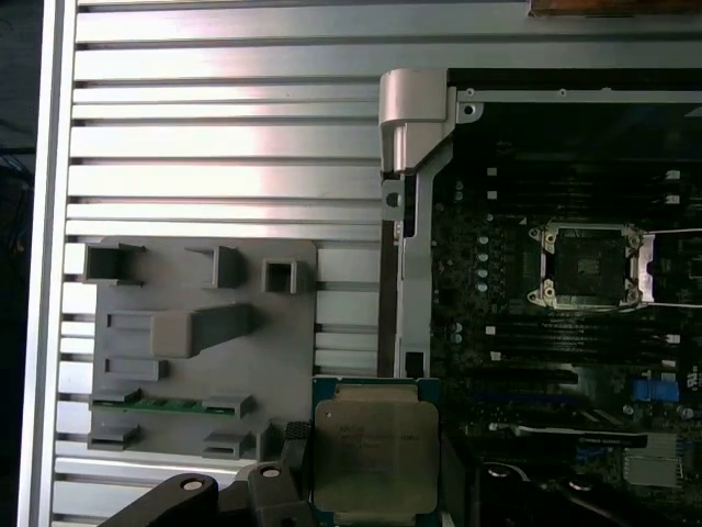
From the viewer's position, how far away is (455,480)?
125mm

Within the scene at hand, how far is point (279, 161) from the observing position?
0.42 m

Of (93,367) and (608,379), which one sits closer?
(608,379)

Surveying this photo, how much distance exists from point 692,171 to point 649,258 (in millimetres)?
87

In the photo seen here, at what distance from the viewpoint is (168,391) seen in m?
0.42

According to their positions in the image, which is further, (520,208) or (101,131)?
(101,131)

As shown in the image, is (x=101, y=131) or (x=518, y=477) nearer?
(x=518, y=477)

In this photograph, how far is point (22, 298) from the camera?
4.322 ft

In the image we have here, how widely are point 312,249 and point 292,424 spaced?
27.5 cm

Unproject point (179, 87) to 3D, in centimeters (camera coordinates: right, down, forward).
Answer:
(-17.1, -18.2, 43.6)

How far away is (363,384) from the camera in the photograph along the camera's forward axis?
0.16 m

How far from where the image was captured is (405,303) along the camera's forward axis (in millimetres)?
237

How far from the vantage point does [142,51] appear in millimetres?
441

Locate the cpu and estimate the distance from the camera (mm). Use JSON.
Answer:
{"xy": [373, 445], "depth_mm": 148}

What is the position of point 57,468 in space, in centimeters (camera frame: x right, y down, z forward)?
(-29.2, 20.1, 43.2)

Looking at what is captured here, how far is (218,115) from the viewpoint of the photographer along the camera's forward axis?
1.413 feet

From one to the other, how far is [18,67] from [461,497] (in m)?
1.82

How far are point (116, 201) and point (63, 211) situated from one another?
0.188ft
